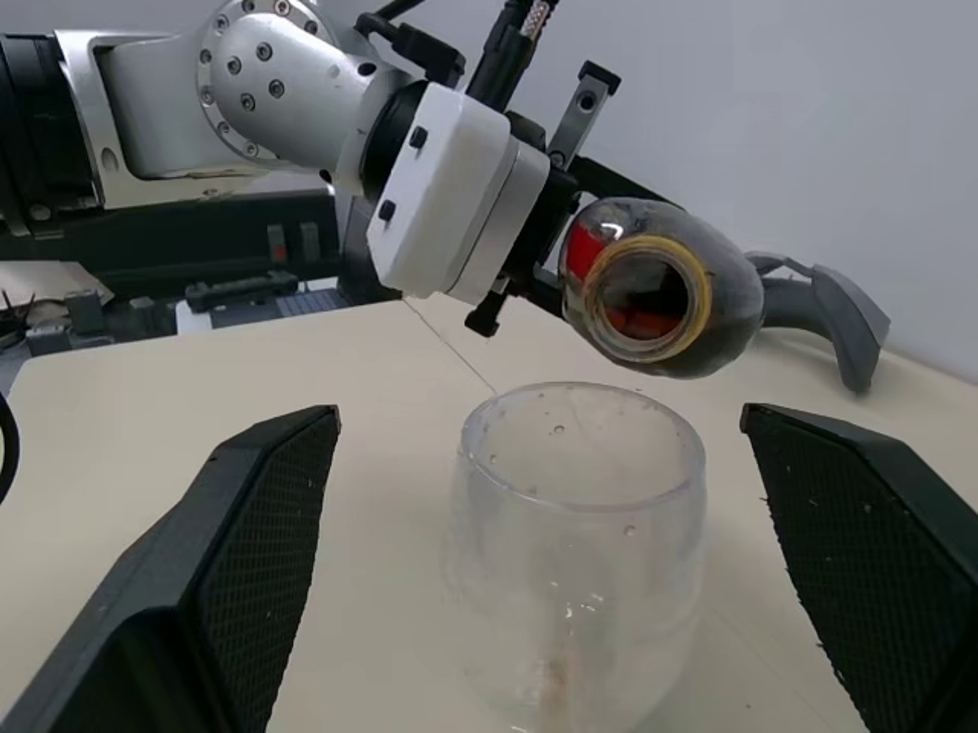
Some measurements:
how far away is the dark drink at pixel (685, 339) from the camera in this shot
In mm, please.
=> 143 millimeters.
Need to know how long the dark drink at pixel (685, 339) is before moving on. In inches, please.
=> 2.3 inches.
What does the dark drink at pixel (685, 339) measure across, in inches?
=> 1.6 inches.
